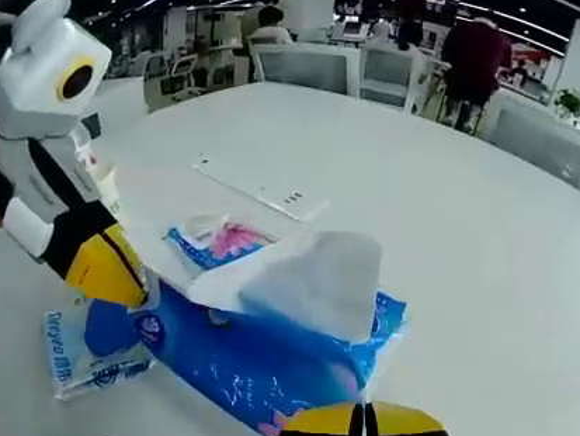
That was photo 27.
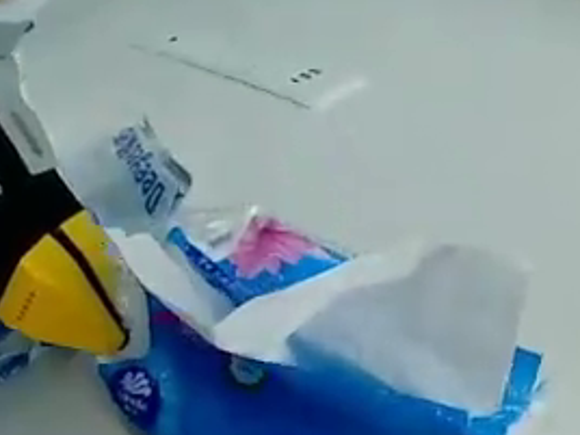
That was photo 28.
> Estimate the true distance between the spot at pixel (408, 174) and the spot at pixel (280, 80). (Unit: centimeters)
15.8 centimetres
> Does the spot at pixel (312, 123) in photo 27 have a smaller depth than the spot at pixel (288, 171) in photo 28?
no
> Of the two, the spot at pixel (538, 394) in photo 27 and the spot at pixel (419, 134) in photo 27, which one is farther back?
the spot at pixel (419, 134) in photo 27
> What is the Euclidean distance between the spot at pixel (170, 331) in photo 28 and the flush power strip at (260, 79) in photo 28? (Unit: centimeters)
25.2 centimetres
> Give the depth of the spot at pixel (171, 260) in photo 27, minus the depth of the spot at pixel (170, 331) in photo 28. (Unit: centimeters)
13.2 centimetres
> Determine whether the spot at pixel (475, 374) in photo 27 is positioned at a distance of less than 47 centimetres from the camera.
yes
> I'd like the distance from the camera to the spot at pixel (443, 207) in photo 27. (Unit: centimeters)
40.1 centimetres
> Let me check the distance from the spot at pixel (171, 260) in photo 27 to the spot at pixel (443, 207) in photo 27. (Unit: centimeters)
37.3 centimetres
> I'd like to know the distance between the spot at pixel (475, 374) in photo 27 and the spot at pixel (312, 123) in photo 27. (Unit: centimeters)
62.4 centimetres
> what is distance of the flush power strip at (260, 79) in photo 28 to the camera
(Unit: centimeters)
37.6 centimetres
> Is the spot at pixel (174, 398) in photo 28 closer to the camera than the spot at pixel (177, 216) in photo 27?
yes
